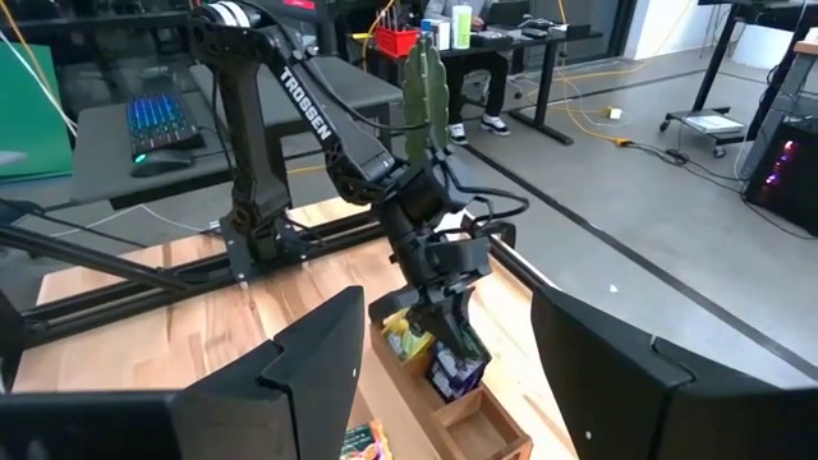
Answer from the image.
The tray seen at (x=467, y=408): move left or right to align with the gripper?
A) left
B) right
A
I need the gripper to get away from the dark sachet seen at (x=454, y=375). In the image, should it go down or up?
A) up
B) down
A
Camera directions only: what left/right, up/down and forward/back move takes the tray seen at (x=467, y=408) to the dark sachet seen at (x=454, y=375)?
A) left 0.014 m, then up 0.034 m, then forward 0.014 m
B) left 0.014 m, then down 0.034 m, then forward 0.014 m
A
